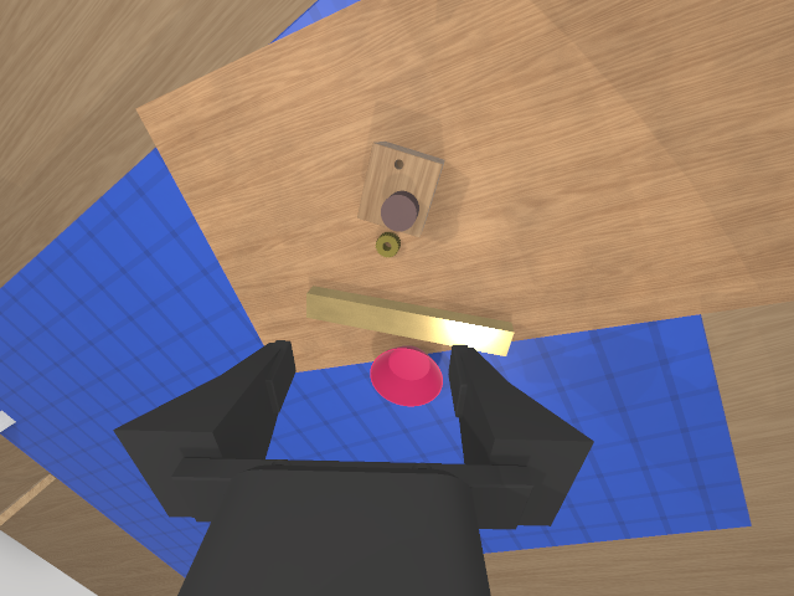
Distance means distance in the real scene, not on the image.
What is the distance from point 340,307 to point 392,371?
0.124 m
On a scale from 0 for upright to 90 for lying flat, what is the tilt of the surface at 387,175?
90 deg
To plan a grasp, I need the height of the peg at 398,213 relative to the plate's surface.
0.022 m
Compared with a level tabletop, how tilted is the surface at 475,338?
0 deg
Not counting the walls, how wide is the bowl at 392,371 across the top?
0.091 m
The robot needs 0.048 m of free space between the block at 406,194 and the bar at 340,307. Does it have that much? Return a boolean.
true
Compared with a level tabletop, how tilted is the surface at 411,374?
2 deg
